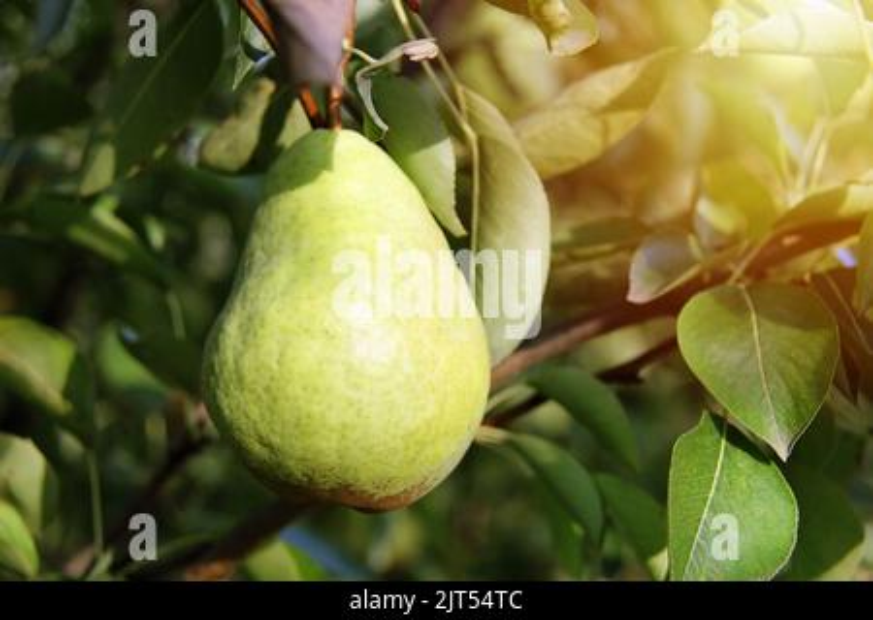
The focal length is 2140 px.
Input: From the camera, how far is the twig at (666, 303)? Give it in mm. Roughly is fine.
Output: About 675 mm.
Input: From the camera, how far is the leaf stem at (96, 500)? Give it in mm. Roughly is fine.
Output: About 755 mm.
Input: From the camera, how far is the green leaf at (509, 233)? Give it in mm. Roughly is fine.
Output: About 599 mm.
